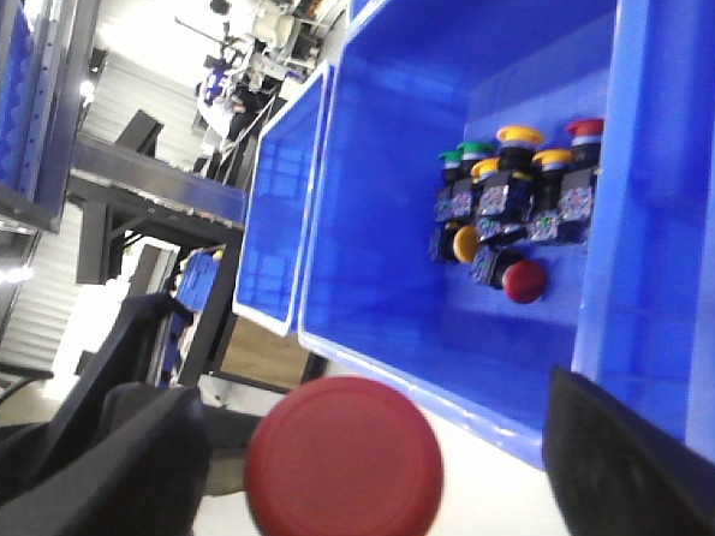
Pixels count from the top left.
In this image, the depth of the spot at <446, 351> is roughly 61.7 centimeters.
The distance from the camera to the spot at <84, 499> is 7.7 centimeters.
As the crow flies, the spot at <643, 76> to the spot at <214, 476> is 20.7 centimeters.
In this image, the depth of the spot at <418, 212> is roughly 66.2 centimeters.
Relative to the camera, the spot at <214, 476> sits at a depth of 17.9 centimeters.
Between the spot at <643, 76> and the spot at <16, 445>, the more distant from the lens is the spot at <643, 76>.
